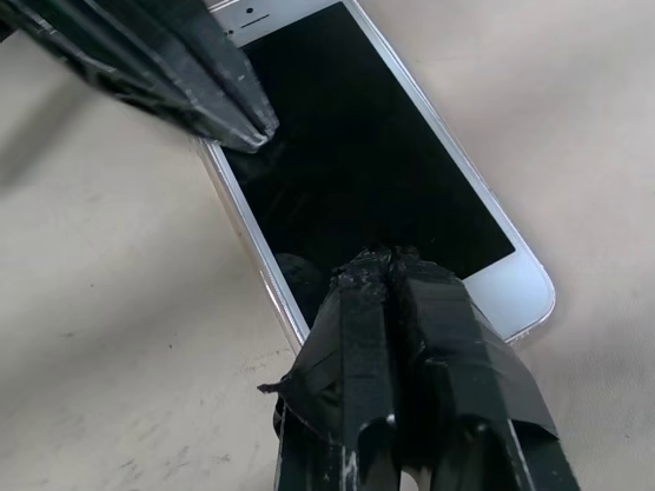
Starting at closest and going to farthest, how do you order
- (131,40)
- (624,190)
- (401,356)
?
(401,356) → (131,40) → (624,190)

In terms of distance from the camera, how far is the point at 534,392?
6.1 centimetres

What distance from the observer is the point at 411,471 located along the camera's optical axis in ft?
0.209

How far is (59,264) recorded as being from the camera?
127mm

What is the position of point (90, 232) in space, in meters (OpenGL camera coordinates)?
(-0.065, 0.004, -0.128)

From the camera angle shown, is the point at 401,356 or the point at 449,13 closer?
the point at 401,356

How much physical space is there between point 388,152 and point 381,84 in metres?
0.021

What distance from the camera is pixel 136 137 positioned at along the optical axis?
13.3 centimetres

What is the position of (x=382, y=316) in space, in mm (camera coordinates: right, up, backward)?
(8, -10, -69)

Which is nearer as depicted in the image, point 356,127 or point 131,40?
point 131,40

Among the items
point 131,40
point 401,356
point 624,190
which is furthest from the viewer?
point 624,190

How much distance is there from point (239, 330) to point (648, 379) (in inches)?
3.76

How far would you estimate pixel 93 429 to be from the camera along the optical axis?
115 millimetres

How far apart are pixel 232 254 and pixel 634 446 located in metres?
0.103

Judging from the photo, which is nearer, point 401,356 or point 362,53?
point 401,356

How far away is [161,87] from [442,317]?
0.069 metres

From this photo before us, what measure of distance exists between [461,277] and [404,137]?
3.9cm

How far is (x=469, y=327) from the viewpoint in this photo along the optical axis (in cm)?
6.6

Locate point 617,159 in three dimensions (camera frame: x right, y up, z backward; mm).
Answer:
(74, 22, -116)

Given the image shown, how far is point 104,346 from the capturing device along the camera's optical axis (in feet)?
0.394

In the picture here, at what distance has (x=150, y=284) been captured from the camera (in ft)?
0.403

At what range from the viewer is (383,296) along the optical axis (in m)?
0.076
